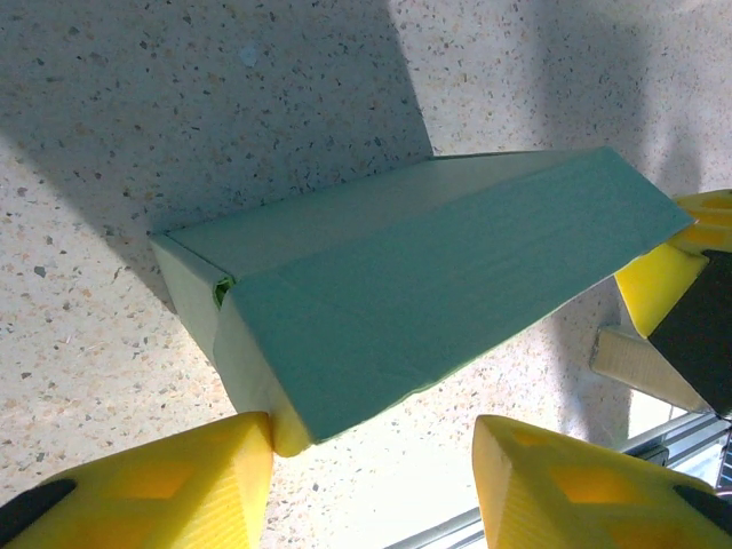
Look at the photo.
In this image, the depth of the spot at pixel [273, 73] is roughly 192 mm.
In this photo, of the spot at pixel [13, 255] and the spot at pixel [634, 103], the one closer to the camera is the spot at pixel [13, 255].
From where the picture was taken, the spot at pixel [80, 470] is about 66 mm away.
The spot at pixel [435, 18] lies at roughly 230 mm from the camera.
Taking depth into account, the spot at pixel [579, 281] and the spot at pixel [435, 18] are 178 mm apart.
